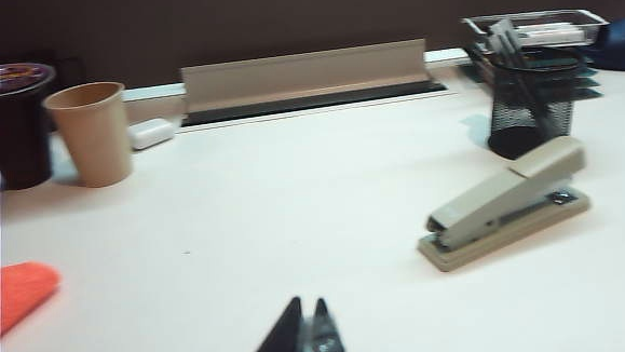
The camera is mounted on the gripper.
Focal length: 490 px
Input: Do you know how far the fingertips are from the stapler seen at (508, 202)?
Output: approx 314 mm
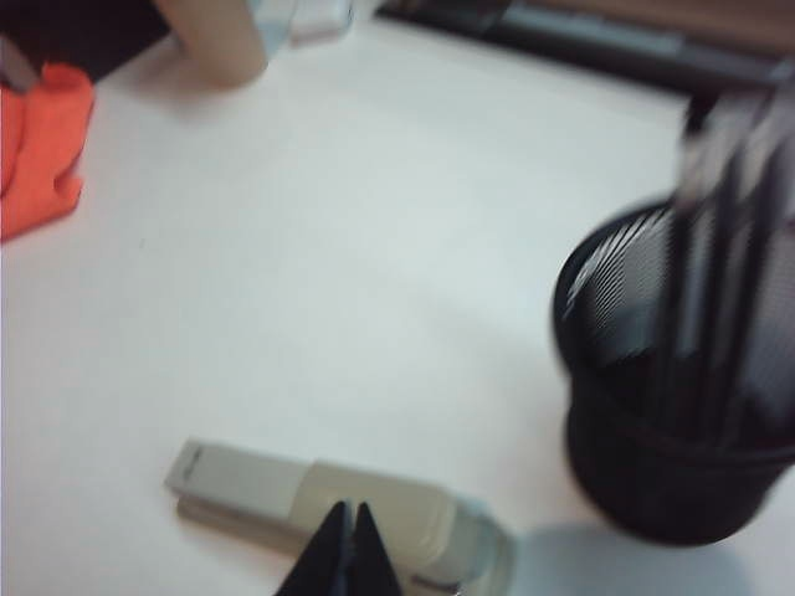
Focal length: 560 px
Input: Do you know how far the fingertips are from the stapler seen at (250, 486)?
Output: approx 155 mm
